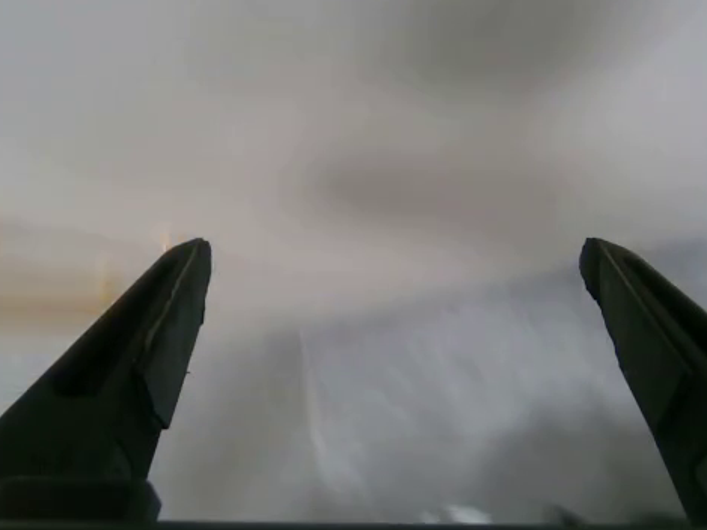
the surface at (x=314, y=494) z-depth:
0.989 metres
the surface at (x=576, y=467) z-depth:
0.737 metres
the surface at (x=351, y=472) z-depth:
1.002 metres
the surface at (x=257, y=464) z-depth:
0.904 metres
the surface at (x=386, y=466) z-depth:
0.951 metres
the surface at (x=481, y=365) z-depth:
0.833 metres
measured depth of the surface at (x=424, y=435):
0.901 metres
